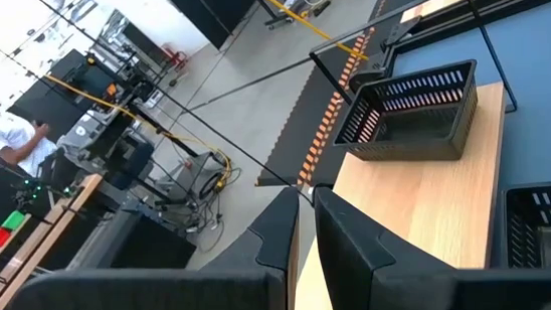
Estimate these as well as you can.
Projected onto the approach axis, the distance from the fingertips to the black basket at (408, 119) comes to 32.6 cm.
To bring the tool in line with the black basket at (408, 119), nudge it right.
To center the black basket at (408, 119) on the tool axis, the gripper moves 16.6 cm right and 5.8 cm down.
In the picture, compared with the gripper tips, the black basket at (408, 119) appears higher.
